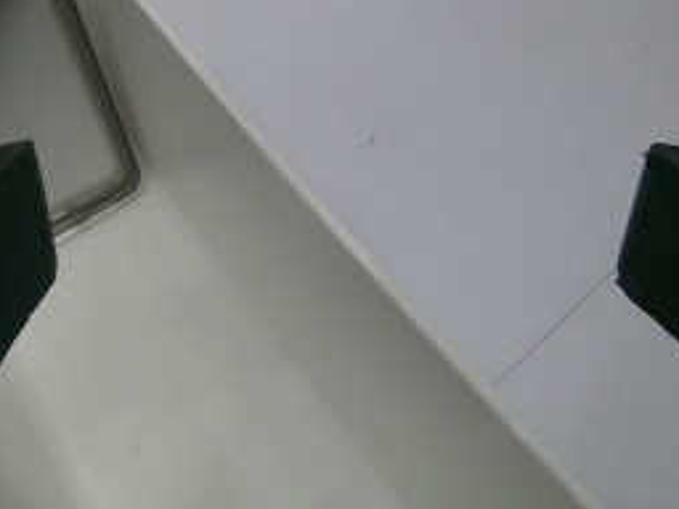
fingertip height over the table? 0.125 m
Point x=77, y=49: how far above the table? 0.060 m
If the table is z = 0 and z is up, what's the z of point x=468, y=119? 0.000 m
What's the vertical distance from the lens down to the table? 0.211 m
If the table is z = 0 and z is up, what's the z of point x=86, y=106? 0.039 m
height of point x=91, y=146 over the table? 0.025 m
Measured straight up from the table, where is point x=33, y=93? 0.052 m
